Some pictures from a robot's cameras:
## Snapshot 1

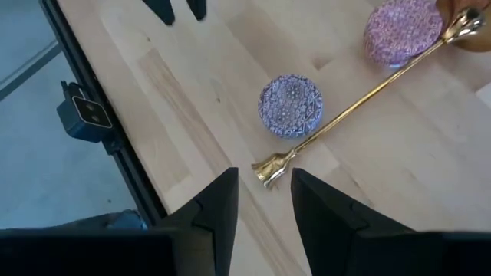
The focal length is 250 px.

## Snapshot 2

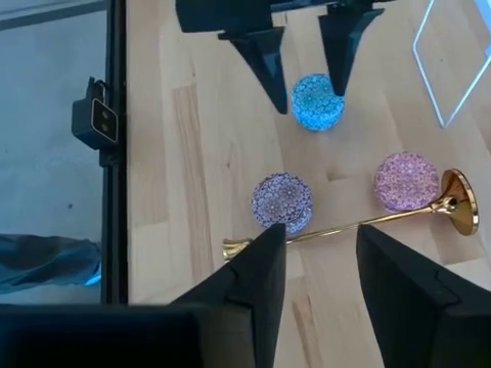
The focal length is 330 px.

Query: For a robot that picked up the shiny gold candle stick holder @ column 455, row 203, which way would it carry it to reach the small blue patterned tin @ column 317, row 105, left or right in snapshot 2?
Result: Left
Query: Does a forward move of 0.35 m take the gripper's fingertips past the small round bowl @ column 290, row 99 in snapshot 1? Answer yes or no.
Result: Yes
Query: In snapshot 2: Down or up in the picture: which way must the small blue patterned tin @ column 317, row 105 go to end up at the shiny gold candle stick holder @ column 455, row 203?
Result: Down
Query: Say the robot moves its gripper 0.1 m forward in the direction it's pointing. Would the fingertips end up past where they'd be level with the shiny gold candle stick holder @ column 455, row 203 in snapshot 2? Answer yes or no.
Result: No
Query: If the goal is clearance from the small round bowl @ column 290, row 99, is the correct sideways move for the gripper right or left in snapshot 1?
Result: Left
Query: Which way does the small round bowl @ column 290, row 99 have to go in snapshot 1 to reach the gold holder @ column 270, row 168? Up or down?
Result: Down
